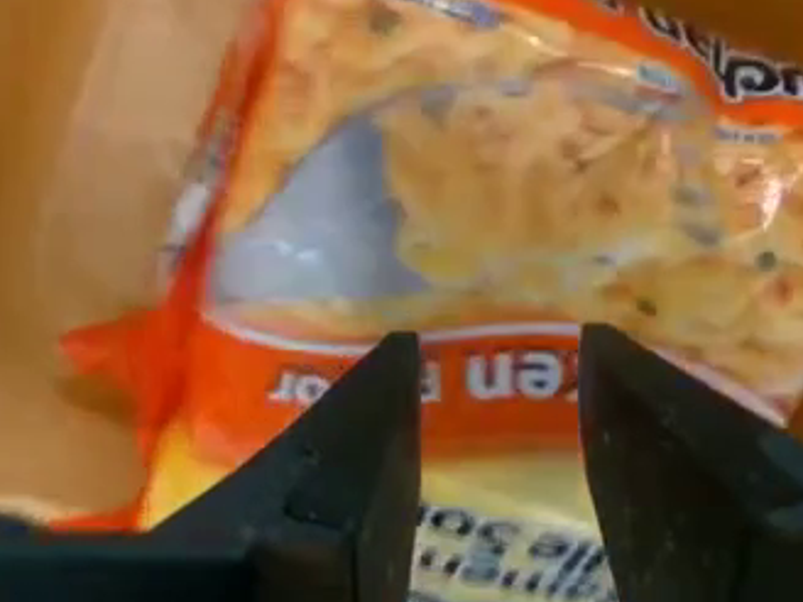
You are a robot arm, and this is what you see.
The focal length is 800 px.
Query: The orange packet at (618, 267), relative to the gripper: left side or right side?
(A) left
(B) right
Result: B
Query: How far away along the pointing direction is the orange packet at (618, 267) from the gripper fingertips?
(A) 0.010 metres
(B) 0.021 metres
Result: B
